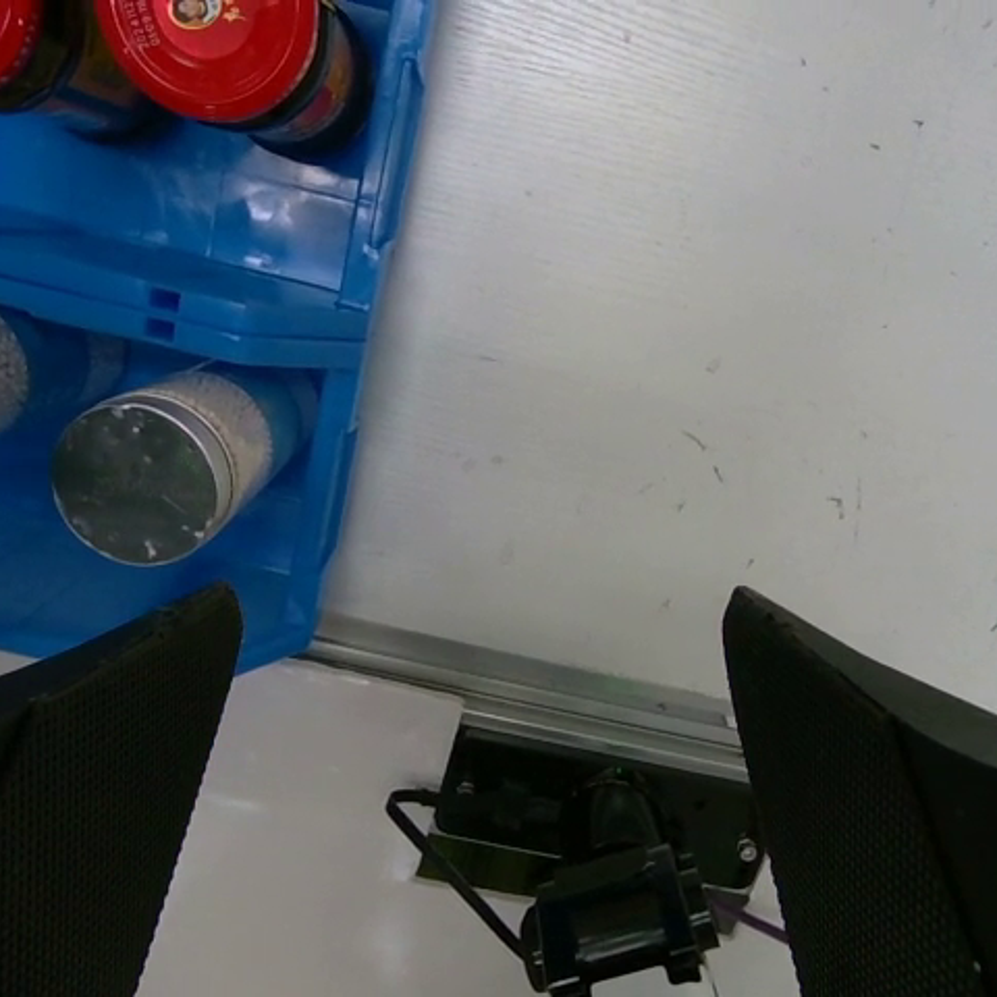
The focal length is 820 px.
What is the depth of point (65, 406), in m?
0.38
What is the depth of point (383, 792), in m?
0.48
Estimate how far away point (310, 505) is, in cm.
37.9
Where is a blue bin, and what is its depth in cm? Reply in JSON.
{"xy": [192, 244], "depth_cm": 38.9}
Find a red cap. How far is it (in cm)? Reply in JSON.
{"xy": [214, 61], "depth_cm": 24.4}
